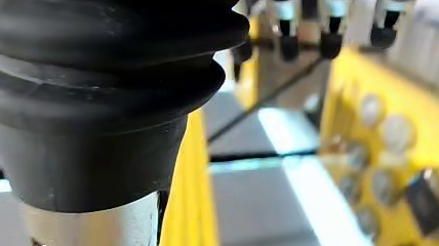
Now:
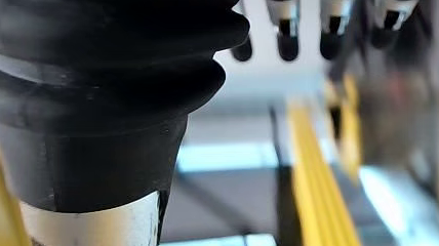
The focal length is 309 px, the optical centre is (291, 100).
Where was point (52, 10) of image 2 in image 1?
on the gripper
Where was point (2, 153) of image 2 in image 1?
on the gripper
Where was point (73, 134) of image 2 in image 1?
on the gripper
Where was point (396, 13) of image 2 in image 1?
on the gripper
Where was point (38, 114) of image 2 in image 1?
on the gripper
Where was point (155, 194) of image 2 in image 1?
on the gripper
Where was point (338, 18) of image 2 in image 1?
on the gripper
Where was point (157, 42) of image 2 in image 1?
on the gripper
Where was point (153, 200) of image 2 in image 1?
on the gripper
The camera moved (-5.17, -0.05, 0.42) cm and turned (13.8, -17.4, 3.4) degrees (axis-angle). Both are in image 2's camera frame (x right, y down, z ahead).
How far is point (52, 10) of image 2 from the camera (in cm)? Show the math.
Match in image 1: it moves with the camera, so can't triangulate
Estimated depth ≈ 4.4 cm
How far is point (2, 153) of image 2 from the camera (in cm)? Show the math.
Match in image 1: it moves with the camera, so can't triangulate
Estimated depth ≈ 5.6 cm
